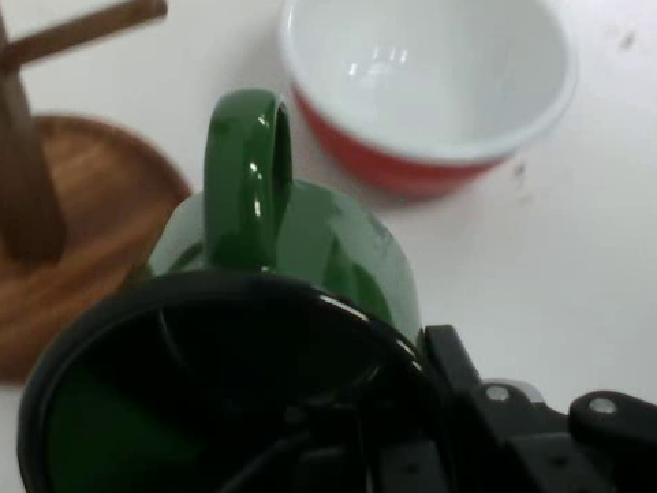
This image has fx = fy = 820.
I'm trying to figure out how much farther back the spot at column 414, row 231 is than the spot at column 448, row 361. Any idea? Around 10.2 inches, I think.
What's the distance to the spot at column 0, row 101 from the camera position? Approximately 10.6 inches.
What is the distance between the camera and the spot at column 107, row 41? Maybe 18.4 inches.
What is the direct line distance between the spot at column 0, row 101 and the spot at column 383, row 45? I'd say 9.9 inches.
